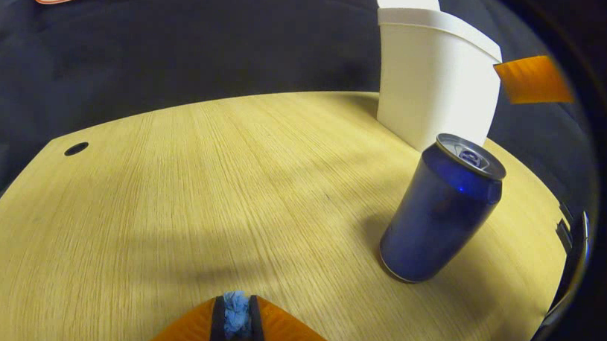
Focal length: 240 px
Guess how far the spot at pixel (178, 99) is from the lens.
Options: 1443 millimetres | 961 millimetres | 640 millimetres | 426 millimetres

426 millimetres

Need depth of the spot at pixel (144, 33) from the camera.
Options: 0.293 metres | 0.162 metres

0.293 metres

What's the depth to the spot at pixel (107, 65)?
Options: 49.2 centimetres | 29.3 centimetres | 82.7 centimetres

29.3 centimetres

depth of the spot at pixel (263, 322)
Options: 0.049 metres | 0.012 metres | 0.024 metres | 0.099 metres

0.099 metres

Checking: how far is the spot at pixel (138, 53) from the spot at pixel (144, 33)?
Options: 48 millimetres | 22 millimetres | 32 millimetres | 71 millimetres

48 millimetres

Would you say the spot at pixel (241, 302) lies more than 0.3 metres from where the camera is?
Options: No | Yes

No

